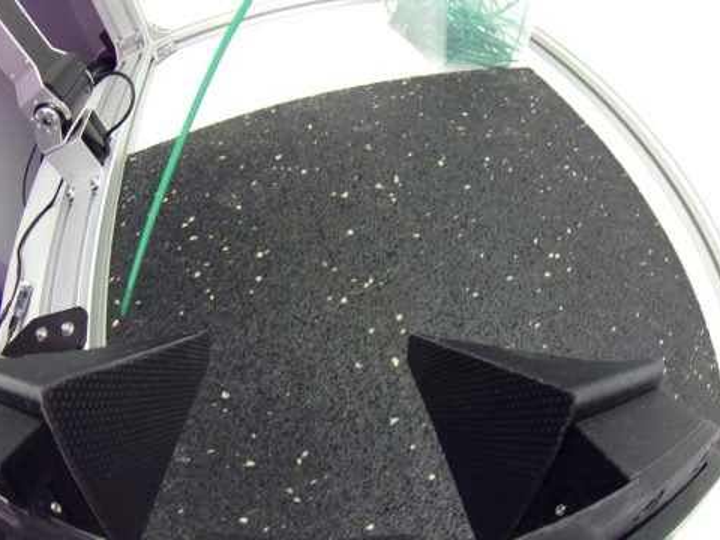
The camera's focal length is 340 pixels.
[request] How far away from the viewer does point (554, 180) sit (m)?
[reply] Approximately 0.305 metres.
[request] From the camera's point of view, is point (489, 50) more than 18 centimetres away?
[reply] Yep.
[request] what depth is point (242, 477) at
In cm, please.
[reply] Approximately 19.4 centimetres.
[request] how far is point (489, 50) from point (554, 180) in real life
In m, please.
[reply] Approximately 0.223 metres.
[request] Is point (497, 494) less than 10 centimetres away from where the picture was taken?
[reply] Yep.
